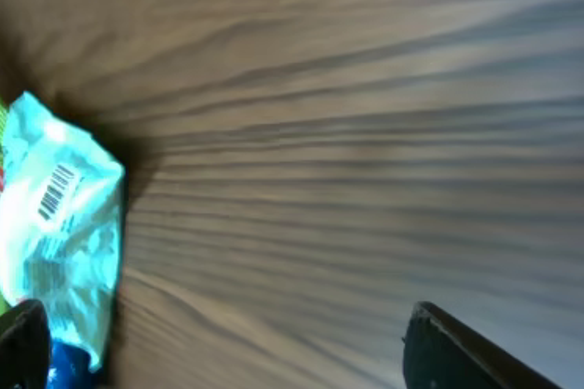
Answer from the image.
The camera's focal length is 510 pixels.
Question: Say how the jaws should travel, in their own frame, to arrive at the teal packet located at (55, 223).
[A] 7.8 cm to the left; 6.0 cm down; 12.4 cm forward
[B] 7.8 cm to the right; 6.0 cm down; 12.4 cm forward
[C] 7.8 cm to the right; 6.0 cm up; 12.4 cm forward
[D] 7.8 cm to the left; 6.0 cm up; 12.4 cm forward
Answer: [A] 7.8 cm to the left; 6.0 cm down; 12.4 cm forward

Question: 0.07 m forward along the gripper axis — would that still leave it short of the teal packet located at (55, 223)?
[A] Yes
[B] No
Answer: [A] Yes

